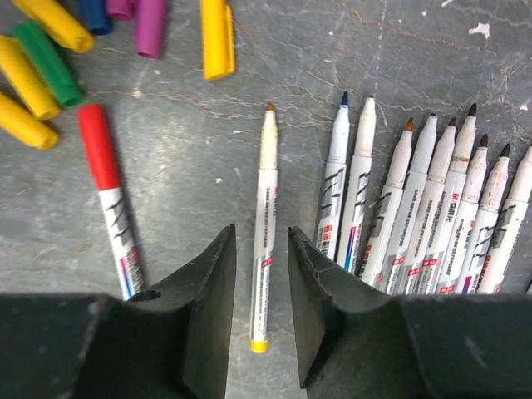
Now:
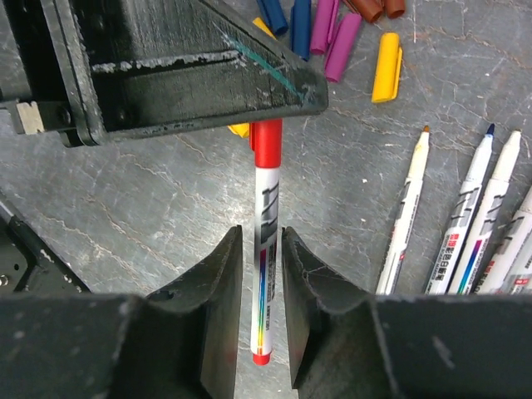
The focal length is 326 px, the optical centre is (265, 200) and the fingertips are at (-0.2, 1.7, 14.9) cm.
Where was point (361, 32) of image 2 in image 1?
out of view
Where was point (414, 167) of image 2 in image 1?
[264, 155]
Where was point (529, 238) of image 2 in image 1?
[398, 214]
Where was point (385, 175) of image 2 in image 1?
[241, 170]
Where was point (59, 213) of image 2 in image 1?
out of view
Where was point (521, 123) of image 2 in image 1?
[373, 87]
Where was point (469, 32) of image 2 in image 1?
out of view
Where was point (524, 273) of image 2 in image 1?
[399, 251]
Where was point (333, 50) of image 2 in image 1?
[142, 15]
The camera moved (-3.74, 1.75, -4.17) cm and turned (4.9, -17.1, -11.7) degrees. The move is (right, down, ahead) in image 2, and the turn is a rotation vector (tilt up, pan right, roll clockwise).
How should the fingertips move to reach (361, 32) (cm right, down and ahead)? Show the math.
In image 1: out of view, so can't triangulate
Depth by eye ≈ 21.1 cm
Right of the camera = (x − centre x) × depth ÷ focal length = (361 − 265) × 21.1 ÷ 326 = 6.2 cm
Down from the camera = (y − centre y) × depth ÷ focal length = (32 − 200) × 21.1 ÷ 326 = -10.9 cm
From the fingertips = (right, down, depth) − fingertips = (6.2, -10.9, 21.1) − (-0.2, 1.7, 14.9) = (6.4, -12.6, 6.2) cm
Between the fingers? no
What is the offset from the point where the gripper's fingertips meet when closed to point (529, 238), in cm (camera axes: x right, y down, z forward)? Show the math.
In image 1: (398, 214)
Lens distortion: small
With the camera's turn undone = (398, 214) rotated by (-4.9, 17.1, 11.7) degrees = (523, 291)
Shift in y = 291 − 238 = 53 px
Pixels from centre = 291 − 200 = 91 px
Depth = (focal length × move down − pixels from centre × move ahead) ÷ shift = (326 × 1.75 − 91 × (-4.17)) ÷ 53 = (570.5 − (-379.47)) ÷ 53 = 949.97 ÷ 53 = 17.9 cm
Right of the camera ≈ 14.7 cm
Down from the camera ≈ 2.1 cm
From the fingertips = (right, down, depth) − fingertips = (14.7, 2.1, 17.9) − (-0.2, 1.7, 14.9) = (14.9, 0.4, 3.0) cm
Between the fingers? no
